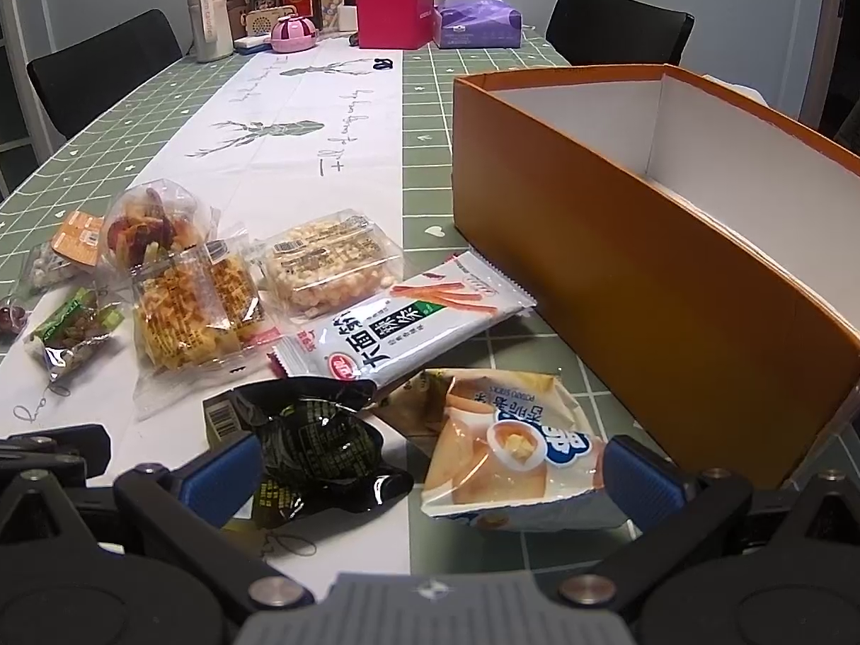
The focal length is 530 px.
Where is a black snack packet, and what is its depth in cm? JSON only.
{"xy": [322, 459], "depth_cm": 21.4}
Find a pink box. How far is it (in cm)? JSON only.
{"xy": [397, 18], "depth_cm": 84.8}
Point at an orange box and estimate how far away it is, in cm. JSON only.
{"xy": [735, 270], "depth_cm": 17.7}
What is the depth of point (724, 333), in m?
0.191
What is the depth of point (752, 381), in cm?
18.2
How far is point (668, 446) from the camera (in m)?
0.239
